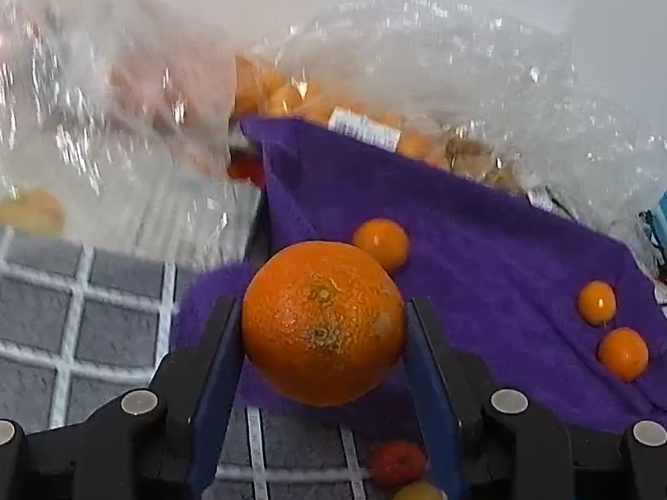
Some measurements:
### With the orange @ (323, 327) as reference, answer right or left: where is the purple towel @ (503, 270) in the image?
Right.

### From the camera's point of view, does the purple towel @ (503, 270) need to move closer or farther to get to the orange @ (323, 327)?
Closer.

### Compared with 9.4 centimeters, is the orange @ (323, 327) wider?
No.

